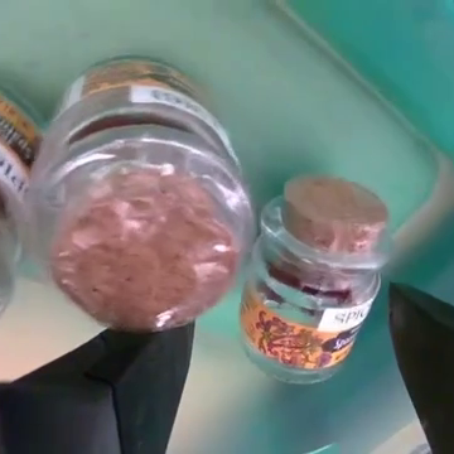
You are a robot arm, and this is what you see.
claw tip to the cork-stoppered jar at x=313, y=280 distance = 8 millimeters.
